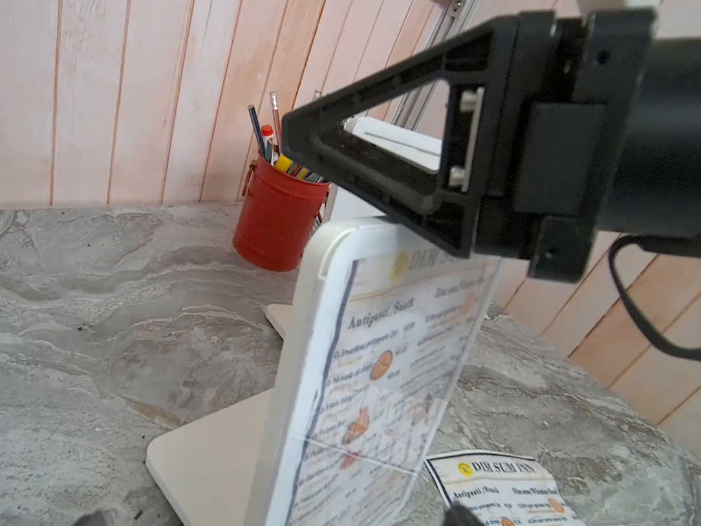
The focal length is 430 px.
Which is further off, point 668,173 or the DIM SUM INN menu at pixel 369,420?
the DIM SUM INN menu at pixel 369,420
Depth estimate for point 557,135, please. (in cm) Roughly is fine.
about 12 centimeters
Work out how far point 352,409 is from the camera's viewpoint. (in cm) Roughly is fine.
about 19 centimeters
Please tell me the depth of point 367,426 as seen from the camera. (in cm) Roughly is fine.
about 21 centimeters
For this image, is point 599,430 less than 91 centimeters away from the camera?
yep
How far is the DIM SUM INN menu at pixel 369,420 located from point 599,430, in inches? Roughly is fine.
about 18 inches
